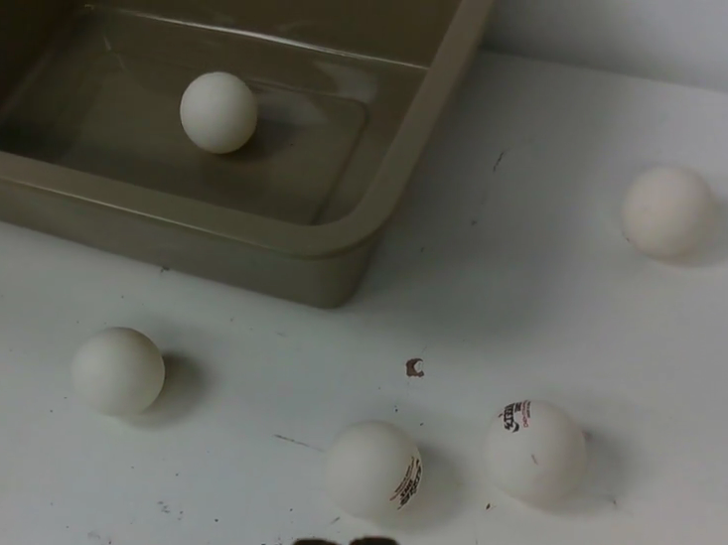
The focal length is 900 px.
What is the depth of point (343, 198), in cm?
45.9
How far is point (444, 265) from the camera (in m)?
0.434
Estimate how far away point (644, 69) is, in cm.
47.9
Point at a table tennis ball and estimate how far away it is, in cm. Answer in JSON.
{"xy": [219, 105], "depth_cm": 45.7}
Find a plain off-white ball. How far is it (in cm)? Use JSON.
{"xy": [670, 202], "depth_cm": 39.3}
